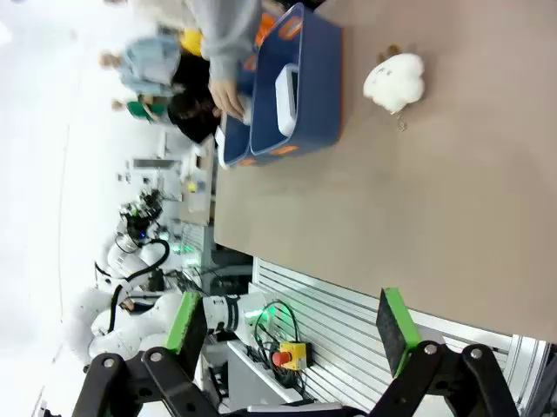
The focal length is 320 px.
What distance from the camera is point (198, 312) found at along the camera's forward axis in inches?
5.07

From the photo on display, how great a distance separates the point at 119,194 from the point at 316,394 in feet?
15.035

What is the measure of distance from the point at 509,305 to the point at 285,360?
0.656 meters

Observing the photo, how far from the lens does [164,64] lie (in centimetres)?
242.6

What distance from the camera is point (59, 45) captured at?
3.779 meters

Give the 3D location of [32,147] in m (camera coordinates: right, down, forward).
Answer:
(-3.844, -1.055, 3.762)

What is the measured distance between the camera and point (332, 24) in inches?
20.35

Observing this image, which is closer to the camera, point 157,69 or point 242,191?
point 242,191

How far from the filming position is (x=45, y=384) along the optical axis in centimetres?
292.6

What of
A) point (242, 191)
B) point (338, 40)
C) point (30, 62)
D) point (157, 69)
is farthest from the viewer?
point (30, 62)

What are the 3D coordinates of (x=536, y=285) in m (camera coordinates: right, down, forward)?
(0.248, 0.068, 0.225)

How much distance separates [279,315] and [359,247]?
592 millimetres

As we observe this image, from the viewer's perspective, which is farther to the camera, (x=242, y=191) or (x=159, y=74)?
(x=159, y=74)

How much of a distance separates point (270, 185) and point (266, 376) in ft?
2.051

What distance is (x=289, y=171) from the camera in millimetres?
689

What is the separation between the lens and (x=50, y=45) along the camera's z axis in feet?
12.100

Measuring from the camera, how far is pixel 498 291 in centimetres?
26.4

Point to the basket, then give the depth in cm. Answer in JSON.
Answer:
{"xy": [318, 87], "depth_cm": 49.6}
